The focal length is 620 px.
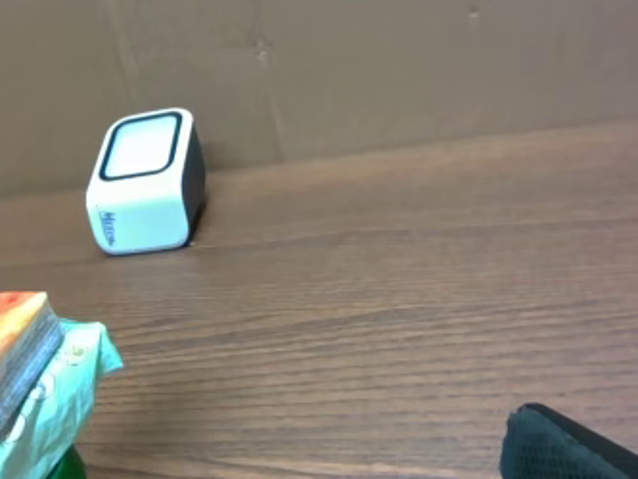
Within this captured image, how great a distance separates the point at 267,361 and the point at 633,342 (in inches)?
7.77

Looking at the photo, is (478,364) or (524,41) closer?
(478,364)

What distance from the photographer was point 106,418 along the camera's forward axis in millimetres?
364

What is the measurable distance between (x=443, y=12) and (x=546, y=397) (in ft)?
1.152

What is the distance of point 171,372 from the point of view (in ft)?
1.285

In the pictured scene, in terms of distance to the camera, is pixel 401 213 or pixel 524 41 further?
pixel 524 41

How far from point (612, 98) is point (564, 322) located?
28.3 cm

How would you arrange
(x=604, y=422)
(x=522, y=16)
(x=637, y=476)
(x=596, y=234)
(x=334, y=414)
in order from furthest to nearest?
1. (x=522, y=16)
2. (x=596, y=234)
3. (x=334, y=414)
4. (x=604, y=422)
5. (x=637, y=476)

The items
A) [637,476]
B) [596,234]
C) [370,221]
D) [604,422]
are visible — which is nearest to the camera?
[637,476]

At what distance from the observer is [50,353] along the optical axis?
0.766 ft

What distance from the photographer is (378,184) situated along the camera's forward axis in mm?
567

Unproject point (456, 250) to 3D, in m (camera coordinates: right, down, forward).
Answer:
(0.094, 0.007, 0.460)

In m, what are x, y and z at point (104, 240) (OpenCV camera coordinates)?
(-0.188, 0.001, 0.524)

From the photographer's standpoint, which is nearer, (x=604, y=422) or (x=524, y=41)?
(x=604, y=422)

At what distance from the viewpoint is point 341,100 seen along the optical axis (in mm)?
607

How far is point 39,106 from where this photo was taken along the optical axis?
0.654 meters

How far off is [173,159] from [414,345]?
260 mm

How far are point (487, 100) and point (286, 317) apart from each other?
299 mm

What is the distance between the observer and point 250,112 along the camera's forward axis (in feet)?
2.047

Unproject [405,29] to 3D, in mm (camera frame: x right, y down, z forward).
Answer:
(75, -187, 565)

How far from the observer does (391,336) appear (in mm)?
391

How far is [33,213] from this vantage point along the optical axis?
0.655 m

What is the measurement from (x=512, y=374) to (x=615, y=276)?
0.352 feet
